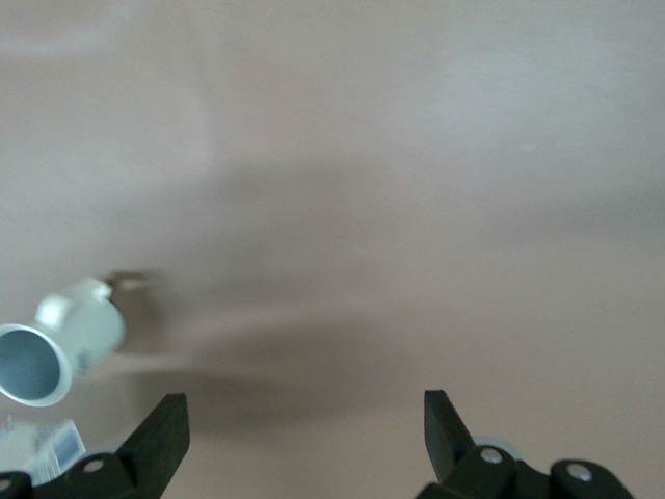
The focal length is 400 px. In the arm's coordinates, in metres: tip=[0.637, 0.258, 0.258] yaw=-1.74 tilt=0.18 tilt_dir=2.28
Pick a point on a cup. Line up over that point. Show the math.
Cup: at (75, 332)
Going straight down, the gripper lands at: (350, 247)
Error right in the picture ≈ -0.252 m
Error up in the picture ≈ -0.065 m
Picture right, in the arm's axes = (cos(yaw), sin(yaw)) = (cos(-1.74), sin(-1.74)) = (-0.168, -0.986)
Picture up, in the arm's axes = (-sin(yaw), cos(yaw)) = (0.986, -0.168)
Move = error right × picture right + error up × picture up = -0.252 × (-0.168, -0.986) + (-0.065) × (0.986, -0.168) = (-0.022, 0.259) m
Goal = tip + move = (0.637, 0.258) + (-0.022, 0.259) = (0.615, 0.517) m
Length of the move = √((-0.022)² + 0.259²) = 0.260 m
Lined up already (within 0.02 m)? 0.260 ≥ 0.02, so no
